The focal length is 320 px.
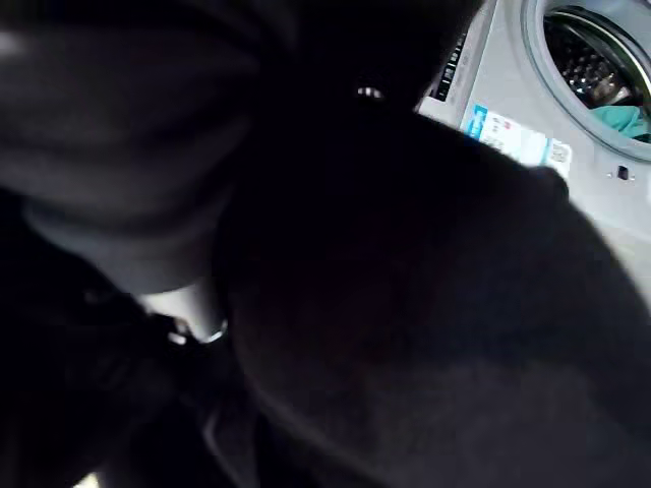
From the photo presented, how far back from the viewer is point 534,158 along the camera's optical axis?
0.409 metres

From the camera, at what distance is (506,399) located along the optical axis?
0.062 metres

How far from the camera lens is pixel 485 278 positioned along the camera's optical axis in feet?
0.231

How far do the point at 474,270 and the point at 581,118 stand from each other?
0.523 m

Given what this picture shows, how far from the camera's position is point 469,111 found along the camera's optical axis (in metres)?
0.404

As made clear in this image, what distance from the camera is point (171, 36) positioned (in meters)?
0.051

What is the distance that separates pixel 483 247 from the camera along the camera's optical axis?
0.073 m

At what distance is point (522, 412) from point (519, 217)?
0.138 ft

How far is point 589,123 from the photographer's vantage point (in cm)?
43.2

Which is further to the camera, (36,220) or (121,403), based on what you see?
(121,403)

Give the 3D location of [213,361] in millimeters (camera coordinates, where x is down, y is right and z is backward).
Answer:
(40, -43, -129)

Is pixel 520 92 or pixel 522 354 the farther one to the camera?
pixel 520 92

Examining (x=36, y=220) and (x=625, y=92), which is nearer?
(x=36, y=220)

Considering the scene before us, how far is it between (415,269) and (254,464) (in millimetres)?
83

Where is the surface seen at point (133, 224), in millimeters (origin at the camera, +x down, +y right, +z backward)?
(-9, -41, -72)

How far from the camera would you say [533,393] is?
6.1 cm

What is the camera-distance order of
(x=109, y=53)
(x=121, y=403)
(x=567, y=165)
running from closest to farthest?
(x=109, y=53) < (x=121, y=403) < (x=567, y=165)

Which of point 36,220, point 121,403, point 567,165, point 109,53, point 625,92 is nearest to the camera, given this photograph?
point 109,53

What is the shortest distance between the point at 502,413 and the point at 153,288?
0.089 m

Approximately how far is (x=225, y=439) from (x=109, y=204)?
0.090m

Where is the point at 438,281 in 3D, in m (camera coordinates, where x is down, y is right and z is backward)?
(0.004, 0.027, -0.073)

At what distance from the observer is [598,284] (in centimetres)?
6.7
